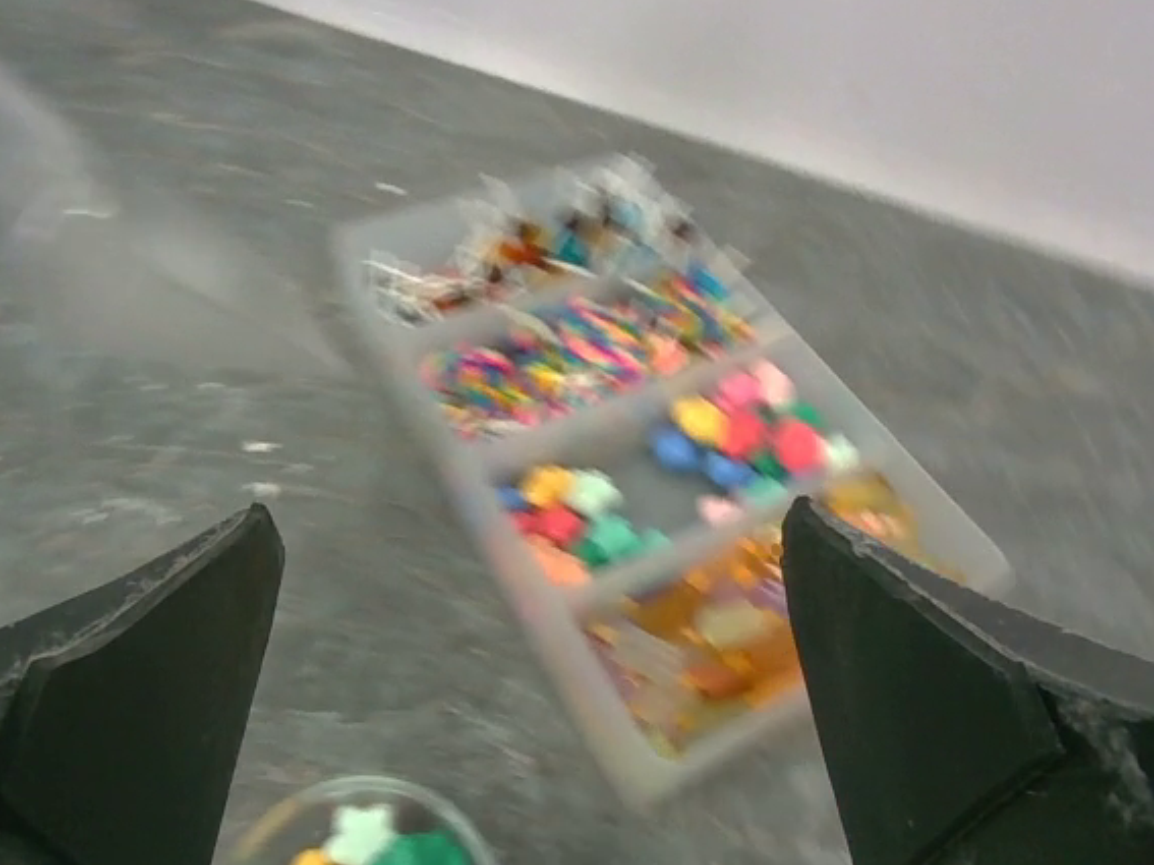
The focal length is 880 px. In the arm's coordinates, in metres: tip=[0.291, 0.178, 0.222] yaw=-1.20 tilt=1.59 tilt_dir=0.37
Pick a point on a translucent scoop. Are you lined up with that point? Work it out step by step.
Translucent scoop: at (139, 281)
Spot straight below the gripper: (479, 854)
Offset right in the image ~ -0.189 m
Offset up in the image ~ 0.264 m
Image right, in the arm's axes = (cos(yaw), sin(yaw)) = (cos(-1.20), sin(-1.20)) = (0.362, -0.932)
Image up, in the arm's axes = (-sin(yaw), cos(yaw)) = (0.932, 0.362)
Move = offset right * image right + offset up * image up = -0.189 * (0.362, -0.932) + 0.264 * (0.932, 0.362) = (0.178, 0.272) m
Goal = tip + move = (0.291, 0.178) + (0.178, 0.272) = (0.469, 0.450) m
Length of the move = sqrt(0.178**2 + 0.272**2) = 0.325 m
Lined up (within 0.02 m)? 0.325 >= 0.02, so no
